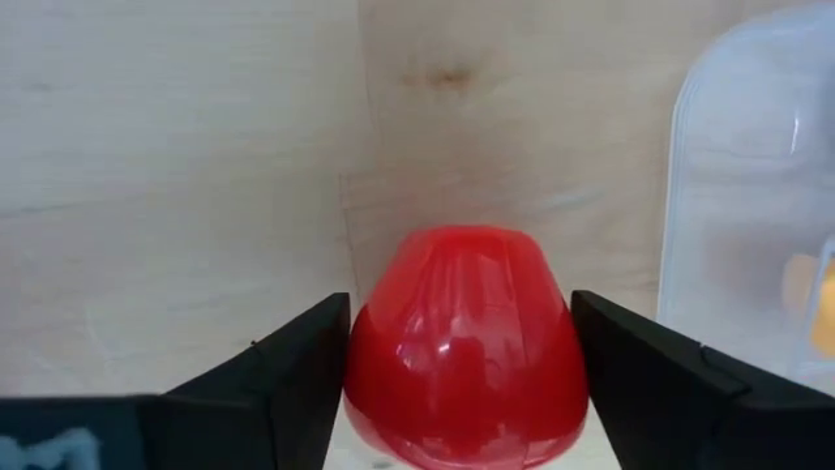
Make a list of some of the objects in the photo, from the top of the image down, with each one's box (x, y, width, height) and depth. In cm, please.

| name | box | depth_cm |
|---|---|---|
| clear plastic container | [658, 4, 177, 390] | 13.4 |
| orange object | [344, 227, 244, 243] | 7.8 |

